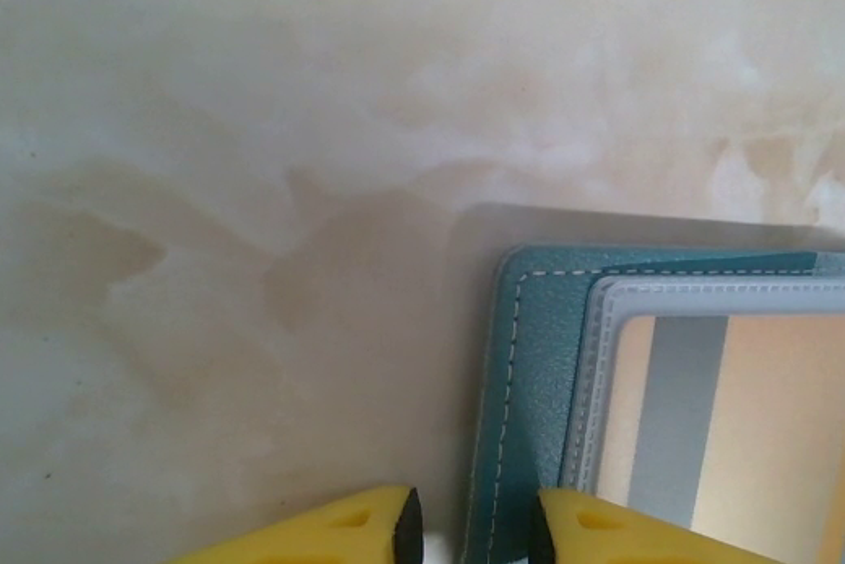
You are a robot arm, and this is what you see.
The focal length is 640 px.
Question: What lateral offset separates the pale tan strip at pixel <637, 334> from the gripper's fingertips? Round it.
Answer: right 2 centimetres

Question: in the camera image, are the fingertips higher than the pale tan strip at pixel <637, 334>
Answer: no

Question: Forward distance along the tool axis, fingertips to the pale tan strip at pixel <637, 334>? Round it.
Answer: approx. 1 centimetre

